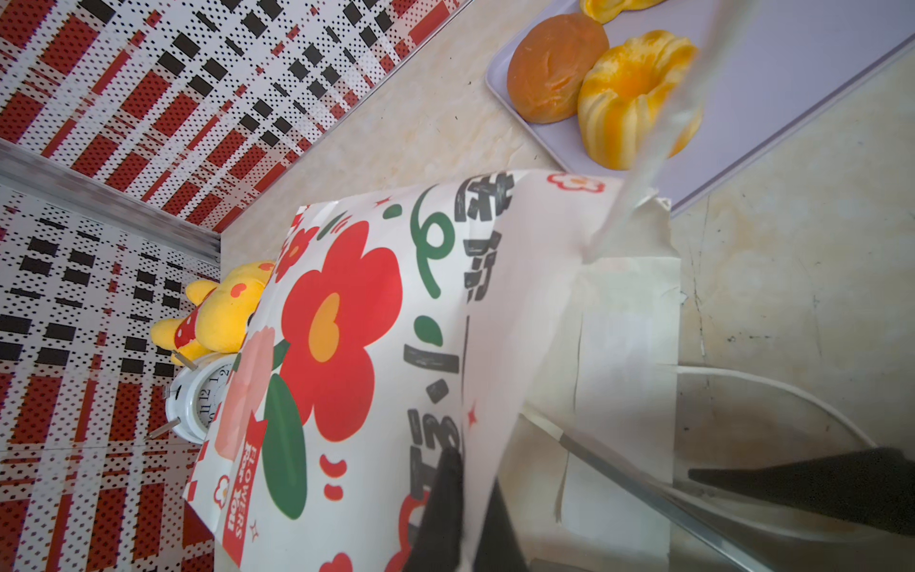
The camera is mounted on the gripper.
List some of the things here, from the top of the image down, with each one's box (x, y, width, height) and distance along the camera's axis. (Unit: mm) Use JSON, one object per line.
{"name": "brown bread bun", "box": [507, 13, 102, 110], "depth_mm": 278}
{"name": "yellow ring-shaped bread", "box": [578, 31, 124, 139], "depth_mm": 238}
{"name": "yellow plush toy", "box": [150, 261, 124, 99], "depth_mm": 319}
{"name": "white alarm clock", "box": [165, 354, 73, 90], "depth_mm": 293}

